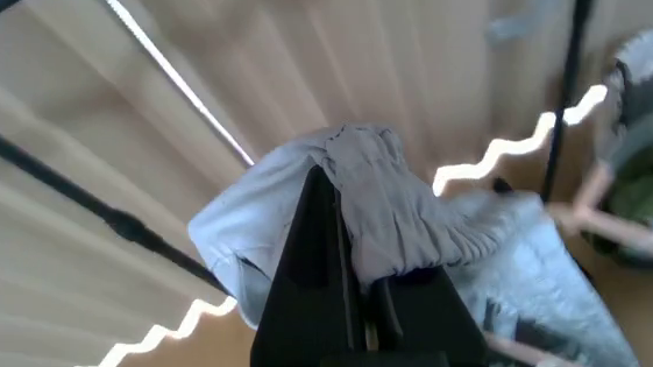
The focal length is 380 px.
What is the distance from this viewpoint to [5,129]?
0.649m

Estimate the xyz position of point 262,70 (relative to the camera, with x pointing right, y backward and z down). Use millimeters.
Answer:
(-127, -753, -225)

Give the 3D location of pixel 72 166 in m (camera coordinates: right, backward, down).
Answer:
(-0.511, -0.746, -0.035)

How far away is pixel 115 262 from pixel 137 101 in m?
0.517

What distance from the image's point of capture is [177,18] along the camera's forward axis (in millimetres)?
624

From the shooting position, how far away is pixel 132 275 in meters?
1.069

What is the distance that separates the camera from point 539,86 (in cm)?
103.1

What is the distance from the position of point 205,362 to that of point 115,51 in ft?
3.408

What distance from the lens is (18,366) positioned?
3.902ft

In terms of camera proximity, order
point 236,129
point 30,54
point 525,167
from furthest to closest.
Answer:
1. point 525,167
2. point 236,129
3. point 30,54

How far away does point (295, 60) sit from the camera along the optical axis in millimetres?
745

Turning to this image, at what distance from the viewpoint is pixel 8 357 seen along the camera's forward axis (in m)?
1.135

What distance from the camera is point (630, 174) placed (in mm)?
643

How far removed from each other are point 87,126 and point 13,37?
0.177 meters

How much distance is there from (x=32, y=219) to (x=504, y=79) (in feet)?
3.800

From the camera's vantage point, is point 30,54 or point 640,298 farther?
point 640,298

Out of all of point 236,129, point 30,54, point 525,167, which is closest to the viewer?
point 30,54

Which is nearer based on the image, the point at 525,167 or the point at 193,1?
the point at 193,1

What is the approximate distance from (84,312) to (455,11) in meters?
1.296

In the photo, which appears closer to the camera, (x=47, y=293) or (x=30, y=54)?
(x=30, y=54)

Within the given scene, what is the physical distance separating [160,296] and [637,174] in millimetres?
1254

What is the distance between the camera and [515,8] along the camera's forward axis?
0.825 meters

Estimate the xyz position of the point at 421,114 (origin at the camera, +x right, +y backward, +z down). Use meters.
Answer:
(0.239, -0.955, -0.172)
